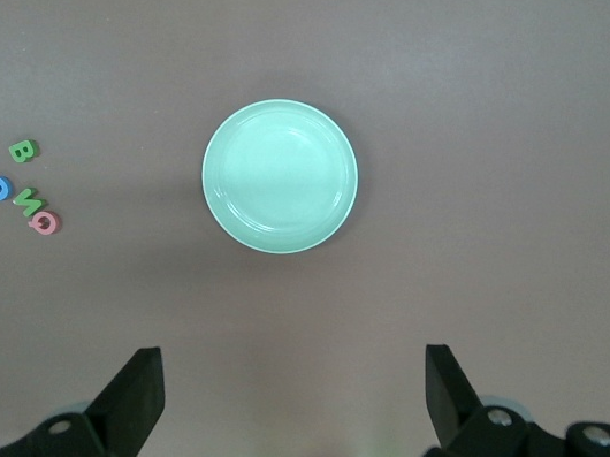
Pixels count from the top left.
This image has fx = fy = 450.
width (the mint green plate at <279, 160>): 19.7 centimetres
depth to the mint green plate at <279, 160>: 58.6 centimetres
